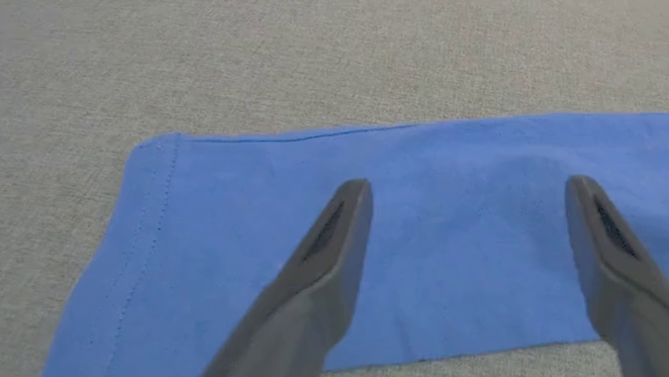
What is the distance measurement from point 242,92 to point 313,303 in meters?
0.200

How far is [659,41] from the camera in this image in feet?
0.935

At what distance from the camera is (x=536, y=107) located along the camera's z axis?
0.794ft

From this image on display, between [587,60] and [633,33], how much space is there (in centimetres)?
5.9

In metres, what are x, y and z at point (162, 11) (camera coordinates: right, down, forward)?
(-0.103, -0.109, 0.325)

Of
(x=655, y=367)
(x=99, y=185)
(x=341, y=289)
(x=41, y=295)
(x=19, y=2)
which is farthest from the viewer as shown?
(x=19, y=2)

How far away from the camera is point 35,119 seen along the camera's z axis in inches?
10.42

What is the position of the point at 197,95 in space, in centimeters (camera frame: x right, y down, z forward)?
(-6.7, -4.7, 26.6)

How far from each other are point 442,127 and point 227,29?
0.150 meters

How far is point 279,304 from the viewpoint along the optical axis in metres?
0.081

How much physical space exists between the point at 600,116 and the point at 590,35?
3.80 inches

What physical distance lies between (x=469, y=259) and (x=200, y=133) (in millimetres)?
139

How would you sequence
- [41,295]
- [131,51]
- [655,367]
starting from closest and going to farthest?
[655,367]
[41,295]
[131,51]

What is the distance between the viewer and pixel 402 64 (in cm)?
27.3

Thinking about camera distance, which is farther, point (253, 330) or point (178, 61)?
point (178, 61)

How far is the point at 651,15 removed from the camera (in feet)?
1.035

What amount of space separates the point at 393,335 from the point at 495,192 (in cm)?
7.2

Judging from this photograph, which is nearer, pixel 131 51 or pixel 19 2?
pixel 131 51

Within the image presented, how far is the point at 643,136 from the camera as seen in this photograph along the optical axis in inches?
8.46

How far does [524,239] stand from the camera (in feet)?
0.611

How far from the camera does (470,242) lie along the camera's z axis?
0.624 feet

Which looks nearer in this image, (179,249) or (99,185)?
(179,249)

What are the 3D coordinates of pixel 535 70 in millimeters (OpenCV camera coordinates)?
(114, -69, 264)
